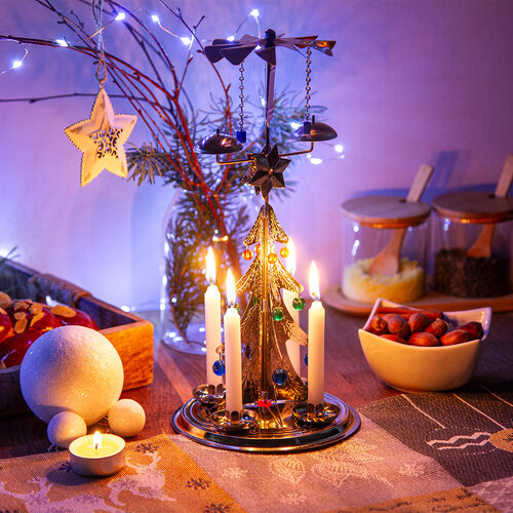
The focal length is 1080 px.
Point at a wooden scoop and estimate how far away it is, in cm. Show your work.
Position in the image: (397, 237)
Endpoints: (381, 273), (428, 165)
Size in the image = √((428 − 381)² + (273 − 165)²) = 118 px
Actual size ≈ 11.8 cm
Depth = focal length × actual size / size in the image = 1080 × 11.8 / 118 = 108.0 cm
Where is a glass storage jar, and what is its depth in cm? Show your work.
Position in the image: (379, 236)
Endpoints: (381, 297), (387, 196)
Size in the image = √((387 − 381)² + (297 − 196)²) = 101 px
Actual size ≈ 10.1 cm
Depth = focal length × actual size / size in the image = 1080 × 10.1 / 101 = 108.0 cm
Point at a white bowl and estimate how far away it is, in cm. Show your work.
Position in the image: (424, 358)
Endpoints: (367, 361), (478, 350)
Size in the image = √((478 − 367)² + (361 − 350)²) = 112 px
Actual size ≈ 8.6 cm
Depth = focal length × actual size / size in the image = 1080 × 8.6 / 112 = 82.9 cm
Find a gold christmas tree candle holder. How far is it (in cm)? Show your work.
Position in the image: (267, 307)
Endpoints: (267, 33), (267, 451)
Size in the image = 451 − 33 = 418 px
Actual size ≈ 30.5 cm
Depth = focal length × actual size / size in the image = 1080 × 30.5 / 418 = 78.8 cm
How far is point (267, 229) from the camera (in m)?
0.77
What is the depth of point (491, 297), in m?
1.08
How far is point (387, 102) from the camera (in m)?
1.12
